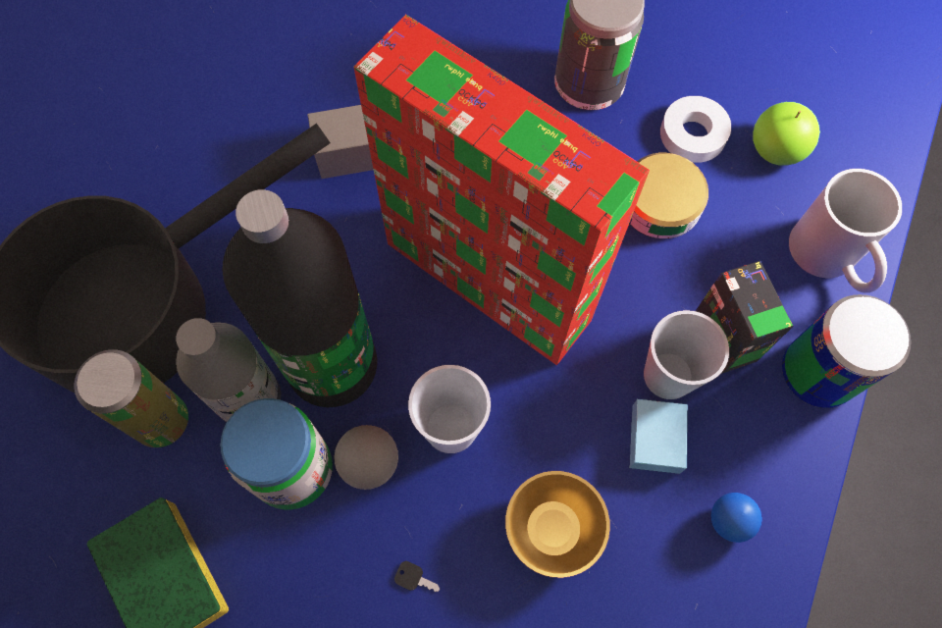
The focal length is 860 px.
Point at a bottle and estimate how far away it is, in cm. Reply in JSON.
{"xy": [300, 299], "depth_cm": 58.7}
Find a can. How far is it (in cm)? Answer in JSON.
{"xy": [669, 196], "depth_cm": 85.6}
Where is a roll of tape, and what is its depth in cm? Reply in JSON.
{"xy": [703, 116], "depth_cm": 91.6}
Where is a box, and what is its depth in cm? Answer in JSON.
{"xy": [746, 313], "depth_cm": 74.2}
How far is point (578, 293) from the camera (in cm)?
66.2
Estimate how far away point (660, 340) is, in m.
0.795
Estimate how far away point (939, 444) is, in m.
1.708
